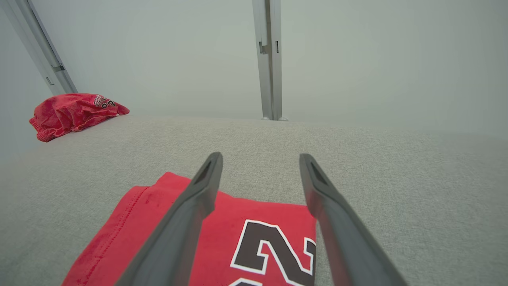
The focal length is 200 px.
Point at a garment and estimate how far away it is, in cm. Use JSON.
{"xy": [69, 112], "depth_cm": 49.0}
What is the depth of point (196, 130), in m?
0.423
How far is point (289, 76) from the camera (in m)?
0.666
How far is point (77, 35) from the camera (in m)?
0.804
